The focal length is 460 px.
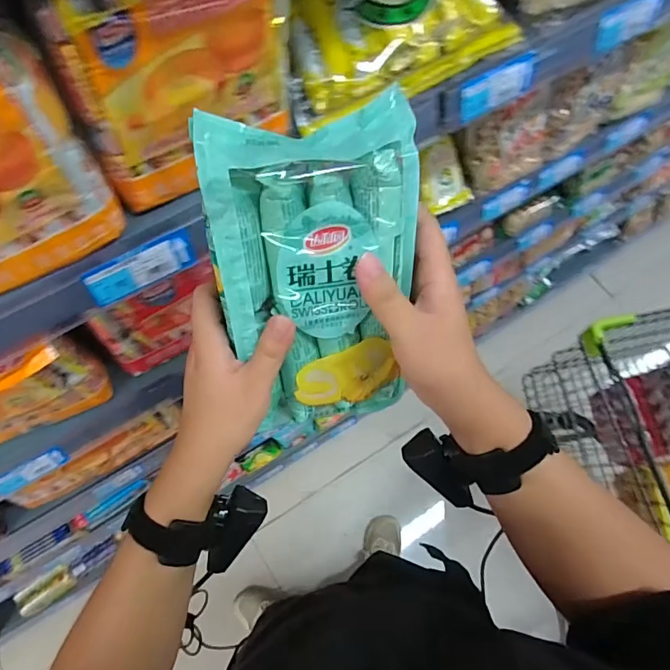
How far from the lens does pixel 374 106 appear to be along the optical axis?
0.295 metres

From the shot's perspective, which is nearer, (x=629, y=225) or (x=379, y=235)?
(x=379, y=235)

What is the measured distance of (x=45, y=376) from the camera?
19.77 inches

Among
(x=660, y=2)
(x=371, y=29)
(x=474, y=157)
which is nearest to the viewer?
(x=371, y=29)

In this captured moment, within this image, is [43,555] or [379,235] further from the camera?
[43,555]

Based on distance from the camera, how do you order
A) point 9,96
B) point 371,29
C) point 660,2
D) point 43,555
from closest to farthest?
point 9,96 → point 371,29 → point 660,2 → point 43,555

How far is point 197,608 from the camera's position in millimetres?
751

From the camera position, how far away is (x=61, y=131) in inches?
12.39

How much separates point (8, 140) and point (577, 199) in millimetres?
1174

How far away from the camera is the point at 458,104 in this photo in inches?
20.93

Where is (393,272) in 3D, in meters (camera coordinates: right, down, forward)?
(0.039, -0.041, 0.322)

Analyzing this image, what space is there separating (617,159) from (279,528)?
4.408 feet

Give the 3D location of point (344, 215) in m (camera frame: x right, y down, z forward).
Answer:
(0.004, -0.072, 0.293)

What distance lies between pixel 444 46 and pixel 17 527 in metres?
1.005

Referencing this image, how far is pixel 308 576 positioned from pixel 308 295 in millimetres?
1370

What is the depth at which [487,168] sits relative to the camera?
79.2 cm

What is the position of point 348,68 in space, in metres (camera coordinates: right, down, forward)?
(0.010, -0.251, 0.471)

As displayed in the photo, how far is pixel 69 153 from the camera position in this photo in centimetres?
32.4

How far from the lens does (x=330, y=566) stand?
1442mm

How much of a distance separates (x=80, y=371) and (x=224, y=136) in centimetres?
39.4

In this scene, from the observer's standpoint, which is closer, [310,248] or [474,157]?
[310,248]

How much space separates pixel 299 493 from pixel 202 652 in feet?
2.536

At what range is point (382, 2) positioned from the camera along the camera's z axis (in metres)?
0.480
